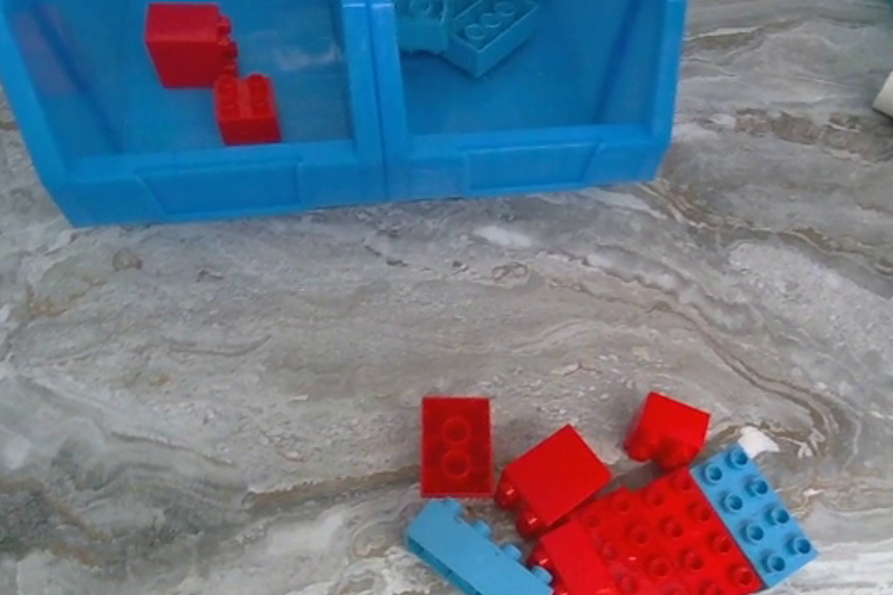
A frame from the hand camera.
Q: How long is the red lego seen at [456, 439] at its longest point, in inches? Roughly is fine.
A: ~2 inches.
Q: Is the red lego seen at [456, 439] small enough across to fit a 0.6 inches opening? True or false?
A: False.
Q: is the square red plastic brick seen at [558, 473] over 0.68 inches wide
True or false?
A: True.
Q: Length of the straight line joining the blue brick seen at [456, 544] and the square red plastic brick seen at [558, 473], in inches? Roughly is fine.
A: ~2 inches.
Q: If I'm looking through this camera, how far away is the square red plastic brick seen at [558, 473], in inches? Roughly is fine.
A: ~12 inches.
